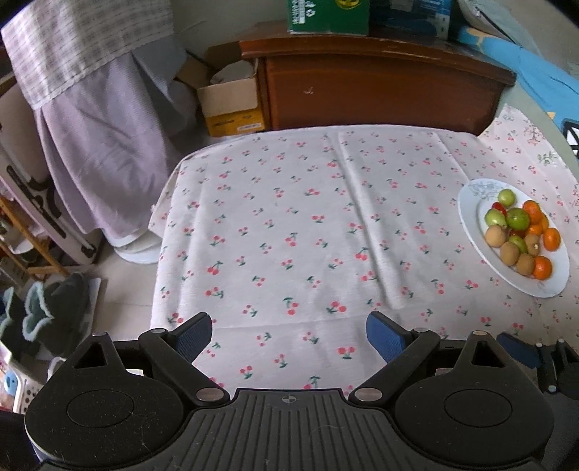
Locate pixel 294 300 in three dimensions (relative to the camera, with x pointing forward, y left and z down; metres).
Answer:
(0.255, -0.004, 0.048)

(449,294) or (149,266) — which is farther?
(149,266)

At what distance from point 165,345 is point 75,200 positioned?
0.64 meters

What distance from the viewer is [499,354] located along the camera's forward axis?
0.07 metres

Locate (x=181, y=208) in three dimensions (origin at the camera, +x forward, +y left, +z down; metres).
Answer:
(0.337, 0.146, -0.056)

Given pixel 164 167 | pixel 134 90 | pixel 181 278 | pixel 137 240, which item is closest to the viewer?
pixel 181 278

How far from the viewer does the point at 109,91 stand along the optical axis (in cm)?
35.8

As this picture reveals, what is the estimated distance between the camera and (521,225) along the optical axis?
0.24 metres

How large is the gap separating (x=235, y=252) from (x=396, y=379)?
9.69 inches

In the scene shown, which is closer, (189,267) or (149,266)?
(189,267)

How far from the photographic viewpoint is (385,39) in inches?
11.47

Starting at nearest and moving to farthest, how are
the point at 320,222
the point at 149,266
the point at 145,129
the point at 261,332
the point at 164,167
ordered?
the point at 261,332 < the point at 320,222 < the point at 145,129 < the point at 164,167 < the point at 149,266

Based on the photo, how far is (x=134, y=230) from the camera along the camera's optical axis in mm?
567

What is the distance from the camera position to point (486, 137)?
40.5 centimetres

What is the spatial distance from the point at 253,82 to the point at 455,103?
400 mm

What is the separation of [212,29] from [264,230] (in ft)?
2.30

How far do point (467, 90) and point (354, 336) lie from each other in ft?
1.56

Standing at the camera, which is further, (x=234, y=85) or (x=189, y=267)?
(x=234, y=85)

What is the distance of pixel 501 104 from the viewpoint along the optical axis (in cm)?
36.1

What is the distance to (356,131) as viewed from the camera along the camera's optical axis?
420mm

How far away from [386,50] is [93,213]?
70.7cm

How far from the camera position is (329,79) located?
0.36 meters

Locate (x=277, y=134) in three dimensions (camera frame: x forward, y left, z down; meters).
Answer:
(0.419, 0.022, -0.191)
